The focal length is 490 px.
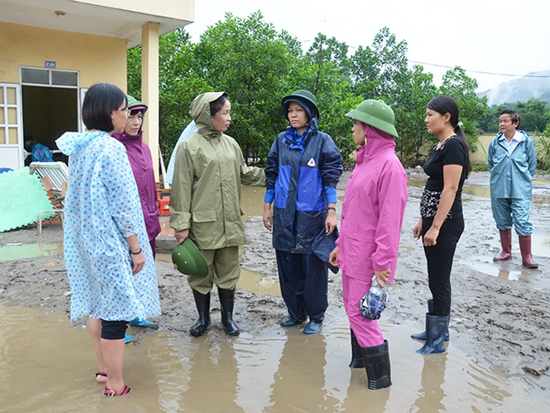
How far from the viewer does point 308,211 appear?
3.84 meters

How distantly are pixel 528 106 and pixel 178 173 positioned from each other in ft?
138

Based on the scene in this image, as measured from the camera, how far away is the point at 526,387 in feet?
10.4

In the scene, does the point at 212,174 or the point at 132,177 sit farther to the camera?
the point at 212,174

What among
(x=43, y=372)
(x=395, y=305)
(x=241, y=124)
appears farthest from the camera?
(x=241, y=124)

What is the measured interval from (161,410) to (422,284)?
10.7ft

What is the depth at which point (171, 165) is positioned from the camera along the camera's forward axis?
13.7ft

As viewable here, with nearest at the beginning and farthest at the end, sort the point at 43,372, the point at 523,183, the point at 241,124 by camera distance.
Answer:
the point at 43,372 < the point at 523,183 < the point at 241,124

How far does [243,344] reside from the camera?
3748 millimetres

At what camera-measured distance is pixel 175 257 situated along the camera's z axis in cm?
363

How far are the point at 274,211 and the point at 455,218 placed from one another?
4.54 ft

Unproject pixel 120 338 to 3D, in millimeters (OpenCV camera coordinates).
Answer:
(-892, 762, 2813)

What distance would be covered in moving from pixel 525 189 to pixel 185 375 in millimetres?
4838

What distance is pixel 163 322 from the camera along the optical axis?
13.5 ft

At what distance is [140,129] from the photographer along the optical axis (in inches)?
153

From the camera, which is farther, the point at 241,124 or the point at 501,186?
the point at 241,124

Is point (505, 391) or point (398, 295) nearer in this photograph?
point (505, 391)

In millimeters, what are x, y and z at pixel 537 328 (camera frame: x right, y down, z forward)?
(2141, 989, 4040)

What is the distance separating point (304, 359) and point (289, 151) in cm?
159

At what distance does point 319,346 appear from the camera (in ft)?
12.3

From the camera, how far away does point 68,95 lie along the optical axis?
13982 mm

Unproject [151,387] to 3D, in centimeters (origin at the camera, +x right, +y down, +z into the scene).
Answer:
(-77, 113, 303)

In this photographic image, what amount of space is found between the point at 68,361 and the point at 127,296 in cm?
104
